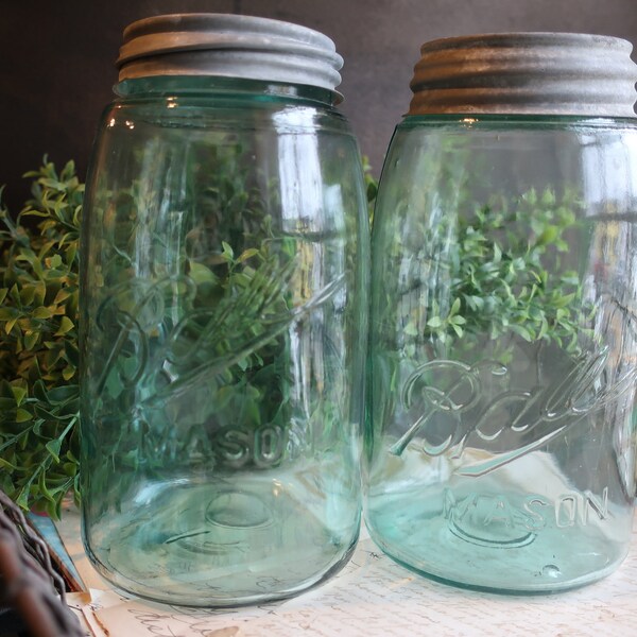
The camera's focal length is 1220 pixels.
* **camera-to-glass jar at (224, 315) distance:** 49.1 centimeters.
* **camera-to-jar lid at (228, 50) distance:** 45.3 centimeters.
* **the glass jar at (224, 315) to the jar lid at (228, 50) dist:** 10.6 centimeters.
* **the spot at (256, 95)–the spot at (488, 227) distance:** 11.3 centimeters.
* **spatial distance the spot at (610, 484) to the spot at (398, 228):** 14.4 centimeters.
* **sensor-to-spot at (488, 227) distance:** 50.7 centimeters.
